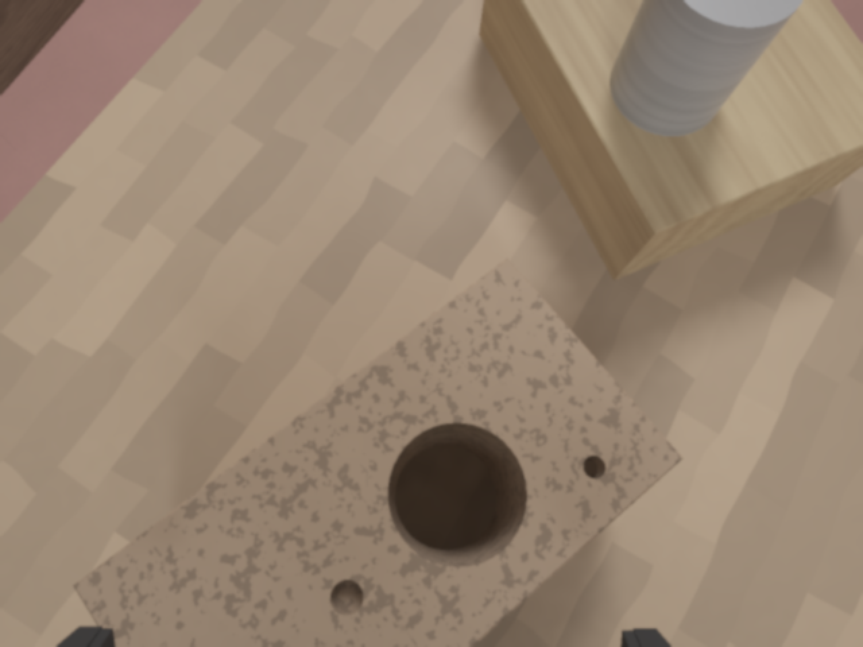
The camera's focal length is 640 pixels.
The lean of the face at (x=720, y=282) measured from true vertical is 90 deg.
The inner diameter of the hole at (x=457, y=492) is 3 centimeters.
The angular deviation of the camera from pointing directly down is 16 deg.
